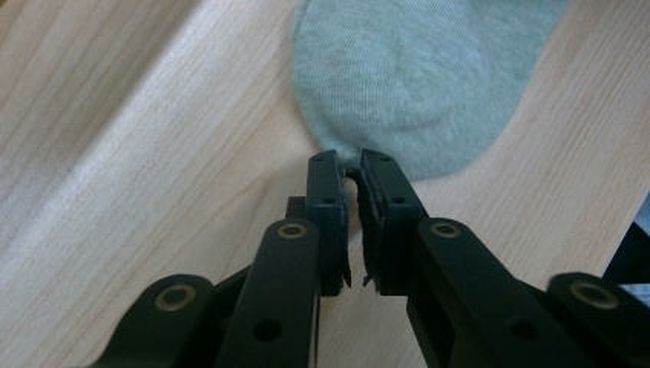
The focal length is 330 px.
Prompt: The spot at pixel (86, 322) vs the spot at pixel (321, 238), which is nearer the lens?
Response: spot at pixel (321, 238)

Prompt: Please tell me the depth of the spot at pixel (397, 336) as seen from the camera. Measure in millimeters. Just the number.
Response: 113

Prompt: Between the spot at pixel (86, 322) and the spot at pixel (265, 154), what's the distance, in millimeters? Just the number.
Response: 74

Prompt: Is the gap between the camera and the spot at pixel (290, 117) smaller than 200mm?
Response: Yes

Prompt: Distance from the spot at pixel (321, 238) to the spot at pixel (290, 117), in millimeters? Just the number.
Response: 48

